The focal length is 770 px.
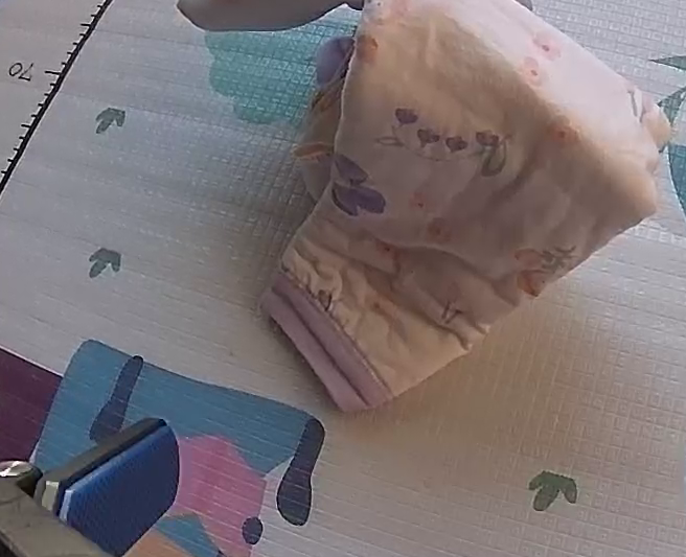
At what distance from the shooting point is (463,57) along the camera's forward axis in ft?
1.01

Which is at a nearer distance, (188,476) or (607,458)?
(607,458)

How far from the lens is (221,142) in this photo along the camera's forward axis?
527mm

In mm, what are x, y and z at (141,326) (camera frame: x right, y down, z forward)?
(-129, 31, 487)

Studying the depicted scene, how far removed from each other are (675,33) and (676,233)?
0.513ft

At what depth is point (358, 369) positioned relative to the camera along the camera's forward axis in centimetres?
42.8

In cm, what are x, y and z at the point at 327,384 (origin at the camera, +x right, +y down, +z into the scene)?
(-0.9, 5.8, 43.0)

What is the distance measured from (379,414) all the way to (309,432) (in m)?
0.04

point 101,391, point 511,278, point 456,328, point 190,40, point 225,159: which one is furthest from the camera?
point 190,40

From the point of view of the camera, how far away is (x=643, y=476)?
1.279ft

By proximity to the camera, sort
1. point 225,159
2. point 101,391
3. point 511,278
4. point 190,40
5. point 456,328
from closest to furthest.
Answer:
point 511,278, point 456,328, point 101,391, point 225,159, point 190,40

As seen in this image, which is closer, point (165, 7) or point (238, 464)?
point (238, 464)

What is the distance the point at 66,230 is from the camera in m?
0.53

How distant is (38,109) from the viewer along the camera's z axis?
58.0 cm

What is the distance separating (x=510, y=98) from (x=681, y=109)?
0.22 meters

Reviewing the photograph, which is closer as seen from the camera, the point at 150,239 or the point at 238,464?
the point at 238,464

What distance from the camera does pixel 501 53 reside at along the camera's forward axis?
30.8 cm

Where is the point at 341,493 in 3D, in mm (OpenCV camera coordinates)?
(-2, 119, 422)

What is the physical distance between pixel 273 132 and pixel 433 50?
0.751 feet

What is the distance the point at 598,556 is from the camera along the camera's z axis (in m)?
0.38

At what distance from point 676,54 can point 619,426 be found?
0.26 meters

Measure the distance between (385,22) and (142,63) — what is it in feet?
1.07

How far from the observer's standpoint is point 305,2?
13.96 inches
